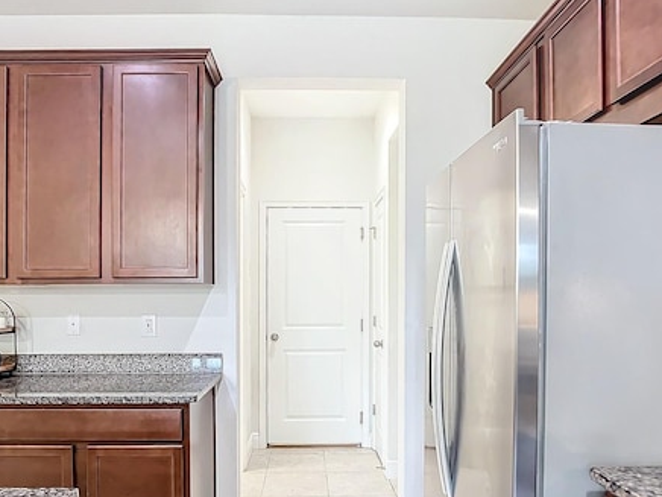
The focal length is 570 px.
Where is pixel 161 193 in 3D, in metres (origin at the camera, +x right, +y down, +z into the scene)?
(-0.79, -0.25, 2.67)

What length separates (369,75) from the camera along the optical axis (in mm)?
3102

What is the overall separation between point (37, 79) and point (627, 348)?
2.65 meters

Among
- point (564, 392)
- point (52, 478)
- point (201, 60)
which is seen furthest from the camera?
point (201, 60)

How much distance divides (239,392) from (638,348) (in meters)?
2.06

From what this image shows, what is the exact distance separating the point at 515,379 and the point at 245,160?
3.12 metres

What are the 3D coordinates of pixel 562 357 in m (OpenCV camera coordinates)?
(0.57, 0.27, 1.42)

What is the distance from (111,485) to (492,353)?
1.67 m

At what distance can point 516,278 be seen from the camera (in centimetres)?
144

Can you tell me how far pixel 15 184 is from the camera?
264cm

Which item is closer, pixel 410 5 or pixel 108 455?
pixel 108 455

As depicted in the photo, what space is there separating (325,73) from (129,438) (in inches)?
80.4

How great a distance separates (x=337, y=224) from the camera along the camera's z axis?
4.67 meters

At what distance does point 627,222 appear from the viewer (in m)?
1.46

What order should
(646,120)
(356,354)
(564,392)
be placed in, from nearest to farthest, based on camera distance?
(564,392) < (646,120) < (356,354)

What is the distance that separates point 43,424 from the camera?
2.28 meters

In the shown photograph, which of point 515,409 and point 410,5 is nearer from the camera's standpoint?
point 515,409

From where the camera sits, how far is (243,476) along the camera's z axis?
3.84m

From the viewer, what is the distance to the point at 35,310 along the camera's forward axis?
2.91 metres

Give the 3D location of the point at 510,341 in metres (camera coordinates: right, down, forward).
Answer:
(0.46, 0.24, 1.46)

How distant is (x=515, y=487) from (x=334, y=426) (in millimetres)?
3374

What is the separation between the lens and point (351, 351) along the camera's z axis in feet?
15.3
